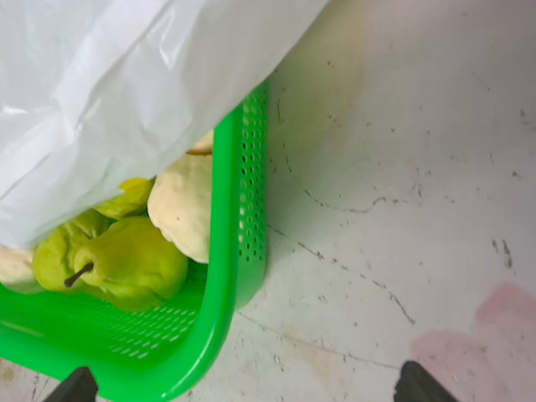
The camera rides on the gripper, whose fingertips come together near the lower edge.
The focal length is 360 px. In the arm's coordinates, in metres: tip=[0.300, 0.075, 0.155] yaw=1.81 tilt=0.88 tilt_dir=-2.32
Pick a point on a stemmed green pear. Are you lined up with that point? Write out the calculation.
Stemmed green pear: at (132, 265)
Spot straight below the gripper: (378, 325)
Offset right in the image ≈ -0.142 m
Offset up in the image ≈ 0.031 m
Image right, in the arm's axes = (cos(yaw), sin(yaw)) = (cos(1.81), sin(1.81)) = (-0.237, 0.972)
Image up, in the arm's axes = (-sin(yaw), cos(yaw)) = (-0.972, -0.237)
Move = offset right · image right + offset up · image up = -0.142 · (-0.237, 0.972) + 0.031 · (-0.972, -0.237) = (0.004, -0.145) m
New position = tip + move = (0.300, 0.075) + (0.004, -0.145) = (0.304, -0.070) m
Length of the move = √(0.004² + (-0.145)²) = 0.145 m
Lined up (within 0.02 m)? 0.145 ≥ 0.02, so no
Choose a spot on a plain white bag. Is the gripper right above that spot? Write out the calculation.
Plain white bag: at (149, 4)
Spot straight below the gripper: (378, 325)
Offset right in the image ≈ -0.020 m
Offset up in the image ≈ 0.102 m
Image right, in the arm's axes = (cos(yaw), sin(yaw)) = (cos(1.81), sin(1.81)) = (-0.237, 0.972)
Image up, in the arm's axes = (-sin(yaw), cos(yaw)) = (-0.972, -0.237)
Move = offset right · image right + offset up · image up = -0.020 · (-0.237, 0.972) + 0.102 · (-0.972, -0.237) = (-0.094, -0.044) m
New position = tip + move = (0.300, 0.075) + (-0.094, -0.044) = (0.206, 0.031) m
Length of the move = √((-0.094)² + (-0.044)²) = 0.104 m
Lined up (within 0.02 m)? 0.104 ≥ 0.02, so no
